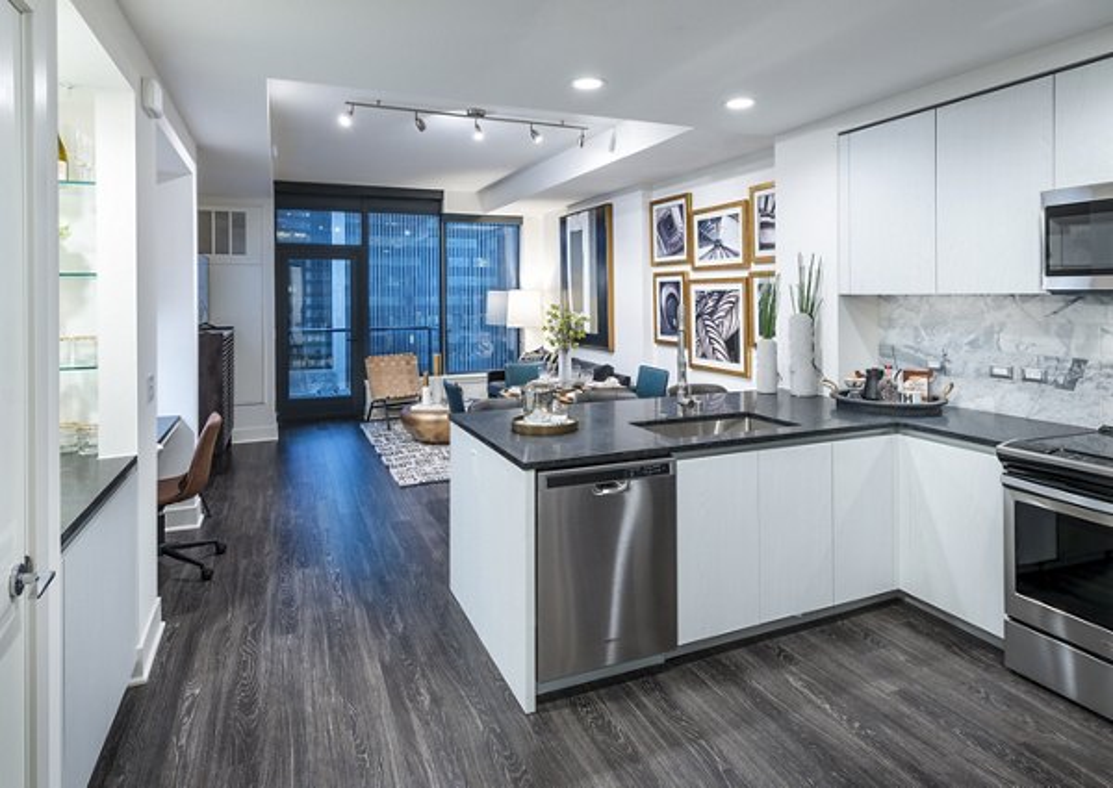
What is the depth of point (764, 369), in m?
4.21
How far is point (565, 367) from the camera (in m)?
6.57
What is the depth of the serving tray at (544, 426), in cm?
296.4
